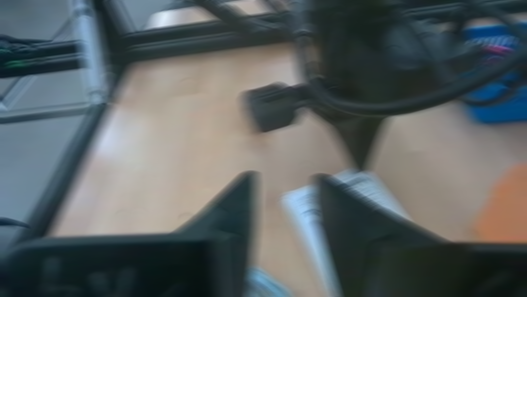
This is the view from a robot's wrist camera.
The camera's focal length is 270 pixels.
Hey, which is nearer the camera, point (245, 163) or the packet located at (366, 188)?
Closer: the packet located at (366, 188)

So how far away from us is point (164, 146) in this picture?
Somewhere near 32.6 cm.

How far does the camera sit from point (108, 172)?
That's 30.9 cm.

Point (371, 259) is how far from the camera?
Estimated at 5.9 cm.

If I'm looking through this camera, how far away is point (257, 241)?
About 23.9 cm from the camera.

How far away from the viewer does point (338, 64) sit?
Depth: 19.1 cm.

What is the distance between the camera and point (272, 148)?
The camera is 30.5 cm from point (272, 148).

